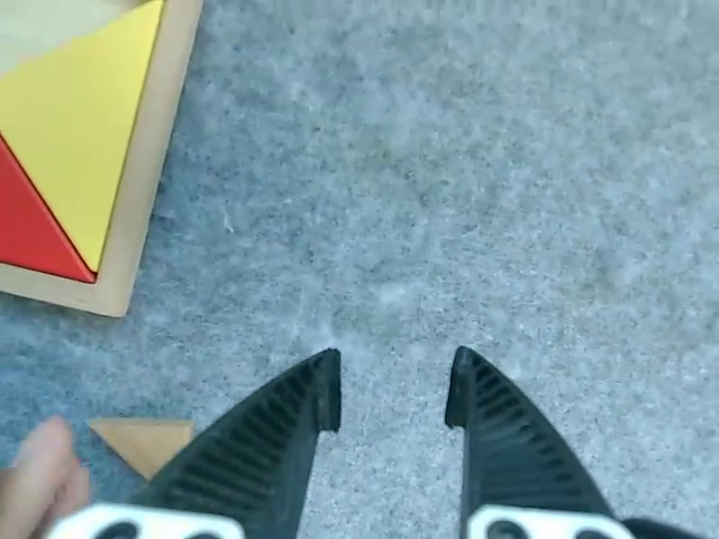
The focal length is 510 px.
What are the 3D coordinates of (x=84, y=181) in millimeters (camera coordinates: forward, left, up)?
(169, 96, 30)

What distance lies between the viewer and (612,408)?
20.9cm

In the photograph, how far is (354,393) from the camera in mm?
195

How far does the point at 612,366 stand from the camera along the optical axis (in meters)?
0.208

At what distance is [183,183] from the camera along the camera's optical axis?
18.3cm

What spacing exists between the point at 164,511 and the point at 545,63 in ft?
0.644

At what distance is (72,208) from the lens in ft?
0.555

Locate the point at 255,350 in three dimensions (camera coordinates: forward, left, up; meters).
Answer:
(0.189, 0.044, -0.030)

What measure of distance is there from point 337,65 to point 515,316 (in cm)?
11.8

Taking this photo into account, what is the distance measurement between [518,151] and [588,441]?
121mm

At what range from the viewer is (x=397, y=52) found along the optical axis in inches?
7.52

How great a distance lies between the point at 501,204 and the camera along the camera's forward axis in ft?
0.653

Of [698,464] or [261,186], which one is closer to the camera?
[261,186]

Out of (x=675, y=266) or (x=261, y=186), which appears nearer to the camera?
(x=261, y=186)

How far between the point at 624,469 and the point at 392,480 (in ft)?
0.318

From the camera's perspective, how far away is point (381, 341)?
7.70 inches

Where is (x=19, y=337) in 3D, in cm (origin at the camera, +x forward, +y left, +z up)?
(17.7, 12.3, -2.4)

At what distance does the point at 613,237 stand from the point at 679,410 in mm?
78

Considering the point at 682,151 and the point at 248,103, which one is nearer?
the point at 248,103

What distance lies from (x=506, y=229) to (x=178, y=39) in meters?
0.137

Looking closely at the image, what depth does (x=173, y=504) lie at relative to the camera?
0.254ft
